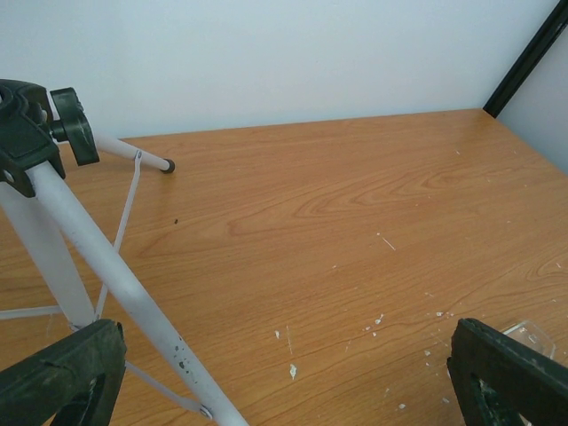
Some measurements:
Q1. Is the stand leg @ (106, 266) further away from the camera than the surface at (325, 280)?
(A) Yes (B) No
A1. (B)

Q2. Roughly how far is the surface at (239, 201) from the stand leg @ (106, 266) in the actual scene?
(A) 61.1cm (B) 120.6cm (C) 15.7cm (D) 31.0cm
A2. (D)

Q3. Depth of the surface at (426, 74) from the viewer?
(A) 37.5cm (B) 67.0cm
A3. (B)

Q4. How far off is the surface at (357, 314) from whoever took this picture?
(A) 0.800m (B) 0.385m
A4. (B)

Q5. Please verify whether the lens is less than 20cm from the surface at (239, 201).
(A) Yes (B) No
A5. (B)

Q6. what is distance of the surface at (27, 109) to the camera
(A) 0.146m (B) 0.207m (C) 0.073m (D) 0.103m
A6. (A)

